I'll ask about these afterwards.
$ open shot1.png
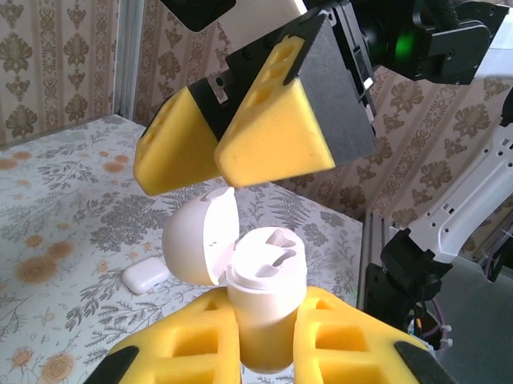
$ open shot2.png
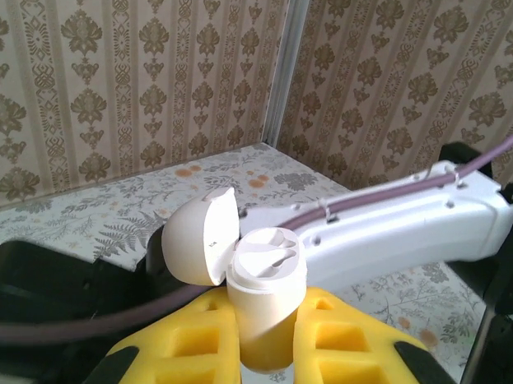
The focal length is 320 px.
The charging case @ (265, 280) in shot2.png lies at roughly 7.5 centimeters from the camera.
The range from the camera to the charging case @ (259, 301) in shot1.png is 7.5 centimeters.
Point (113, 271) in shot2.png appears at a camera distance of 20.9 centimeters.
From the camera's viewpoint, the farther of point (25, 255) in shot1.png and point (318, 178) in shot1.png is point (318, 178) in shot1.png.
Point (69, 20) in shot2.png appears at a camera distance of 54.3 centimeters.
